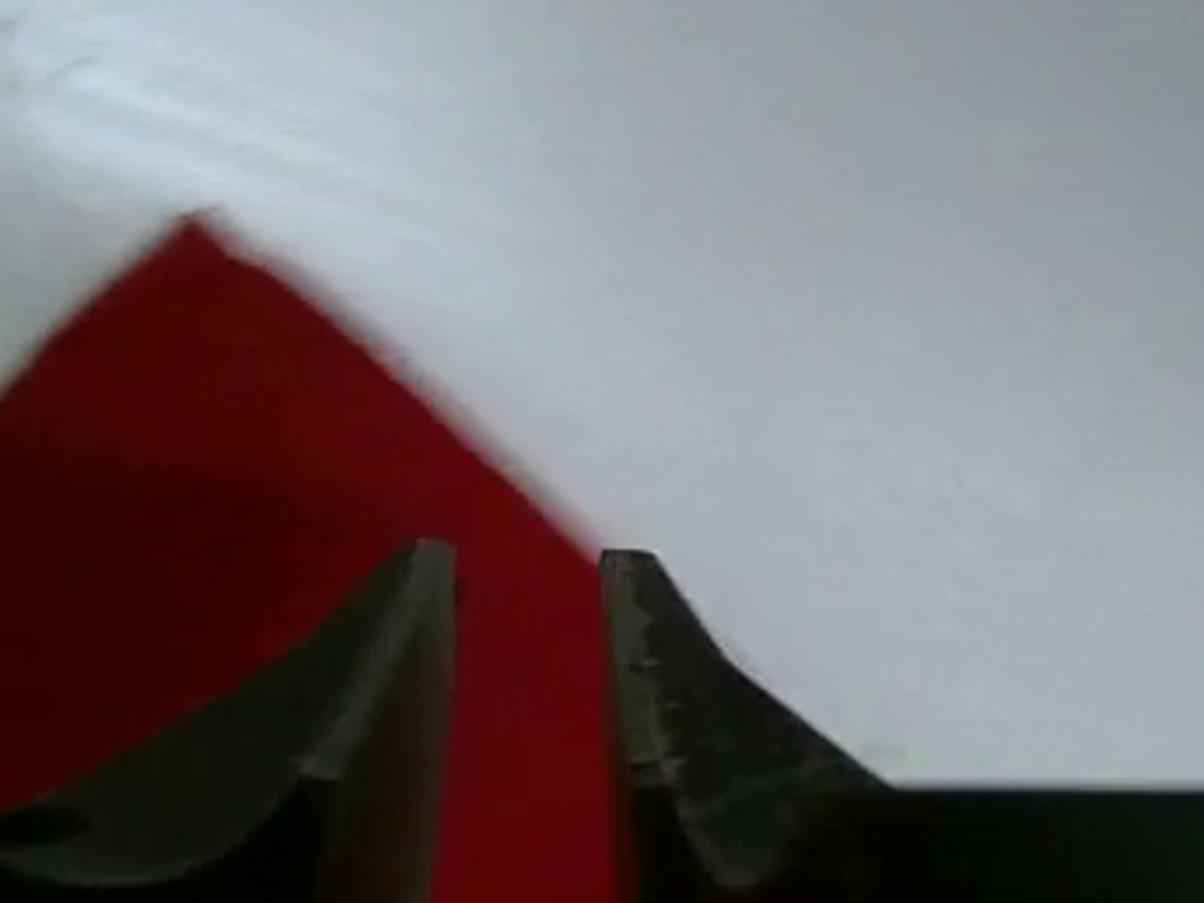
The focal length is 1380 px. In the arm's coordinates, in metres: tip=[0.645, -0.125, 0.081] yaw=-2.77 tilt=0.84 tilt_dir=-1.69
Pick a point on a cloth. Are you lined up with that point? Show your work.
Cloth: at (204, 460)
Where the gripper would land if it went straight down: (342, 470)
Offset right in the picture ≈ -0.020 m
Offset up in the picture ≈ 0.004 m
Picture right, in the arm's axes = (cos(yaw), sin(yaw)) = (cos(-2.77), sin(-2.77)) = (-0.932, -0.363)
Picture up, in the arm's axes = (-sin(yaw), cos(yaw)) = (0.363, -0.932)
Move = offset right × picture right + offset up × picture up = -0.020 × (-0.932, -0.363) + 0.004 × (0.363, -0.932) = (0.020, 0.004) m
Target = tip + move = (0.645, -0.125) + (0.020, 0.004) = (0.665, -0.121) m
Length of the move = √(0.020² + 0.004²) = 0.02040 m
Lined up (within 0.02 m)? 0.02040 ≥ 0.02, so no
